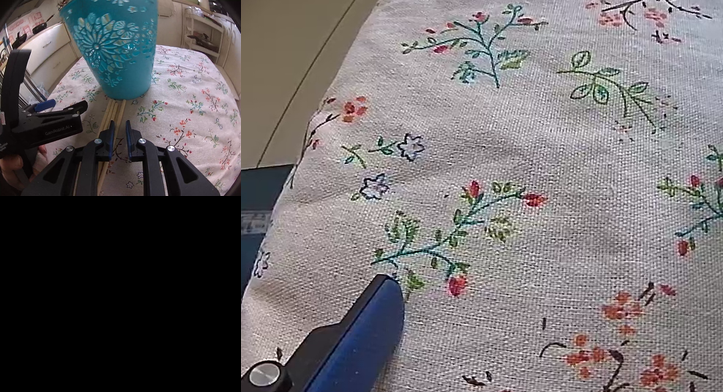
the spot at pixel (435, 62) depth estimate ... 16.8 centimeters
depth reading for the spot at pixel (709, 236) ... 12.0 centimeters
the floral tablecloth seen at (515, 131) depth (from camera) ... 14.8 centimeters
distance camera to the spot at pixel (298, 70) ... 84.4 centimeters
